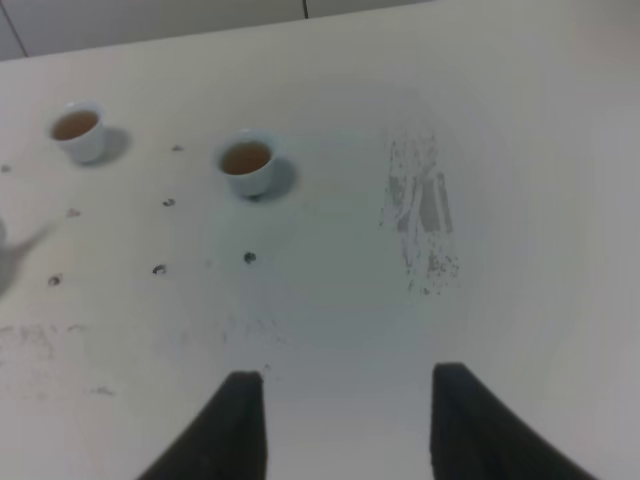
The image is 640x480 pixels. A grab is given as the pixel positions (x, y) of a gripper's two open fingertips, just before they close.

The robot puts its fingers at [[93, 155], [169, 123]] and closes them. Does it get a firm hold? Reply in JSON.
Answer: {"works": false, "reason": "finger_hits_object"}

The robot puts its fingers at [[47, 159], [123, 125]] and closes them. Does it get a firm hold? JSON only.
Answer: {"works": true}

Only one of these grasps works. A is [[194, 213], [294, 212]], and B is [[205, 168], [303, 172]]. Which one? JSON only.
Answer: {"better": "B", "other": "slips"}

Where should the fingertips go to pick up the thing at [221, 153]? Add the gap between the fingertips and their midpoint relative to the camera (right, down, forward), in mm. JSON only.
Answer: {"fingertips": [[207, 189], [295, 164]], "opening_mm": 79, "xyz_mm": [-61, -56, 526]}

